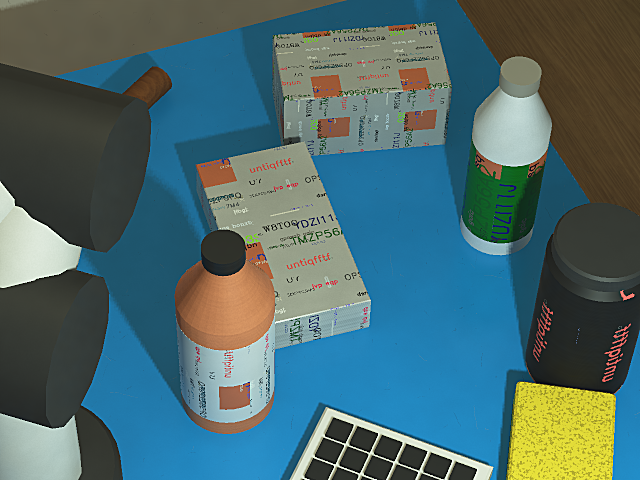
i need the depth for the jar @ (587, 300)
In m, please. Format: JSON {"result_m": 1.18}
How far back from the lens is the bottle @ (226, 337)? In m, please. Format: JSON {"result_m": 1.17}
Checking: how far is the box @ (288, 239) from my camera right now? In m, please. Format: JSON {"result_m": 1.33}
